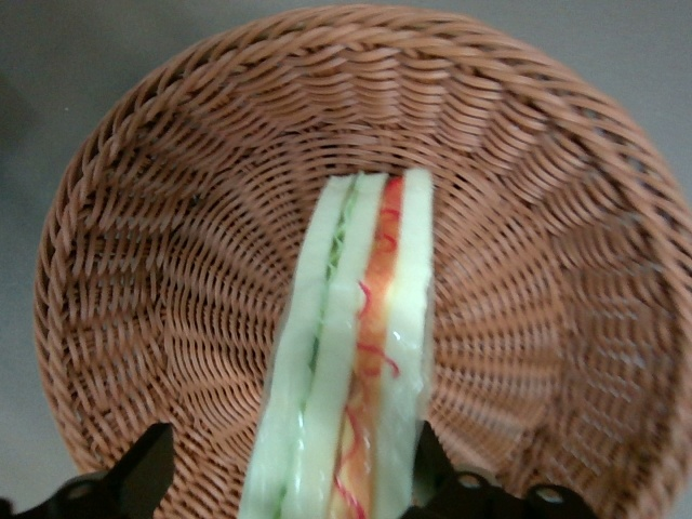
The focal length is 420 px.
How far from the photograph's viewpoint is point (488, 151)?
184 mm

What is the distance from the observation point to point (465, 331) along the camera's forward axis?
0.211 m

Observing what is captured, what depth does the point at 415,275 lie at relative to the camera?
0.151 meters

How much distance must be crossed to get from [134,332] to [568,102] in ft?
0.755

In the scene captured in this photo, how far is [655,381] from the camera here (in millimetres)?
170

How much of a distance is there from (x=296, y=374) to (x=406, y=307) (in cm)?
4.3

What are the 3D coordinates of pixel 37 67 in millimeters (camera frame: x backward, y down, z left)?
(-224, -106, 167)

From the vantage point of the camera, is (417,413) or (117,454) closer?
(417,413)

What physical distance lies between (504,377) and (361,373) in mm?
112

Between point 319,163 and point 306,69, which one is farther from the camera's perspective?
point 319,163

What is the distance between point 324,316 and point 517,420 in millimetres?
138

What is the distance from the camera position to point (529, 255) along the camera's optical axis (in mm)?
198

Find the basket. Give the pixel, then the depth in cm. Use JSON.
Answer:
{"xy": [162, 271], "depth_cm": 22.7}

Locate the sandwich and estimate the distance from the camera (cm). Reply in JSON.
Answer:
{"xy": [351, 357], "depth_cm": 13.7}

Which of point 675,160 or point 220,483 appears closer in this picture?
point 675,160

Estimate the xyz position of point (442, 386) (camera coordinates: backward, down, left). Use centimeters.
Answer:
(-22.0, 6.4, -4.9)

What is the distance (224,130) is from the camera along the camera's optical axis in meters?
0.192

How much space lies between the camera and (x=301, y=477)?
4.90 inches

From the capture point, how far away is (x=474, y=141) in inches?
7.17
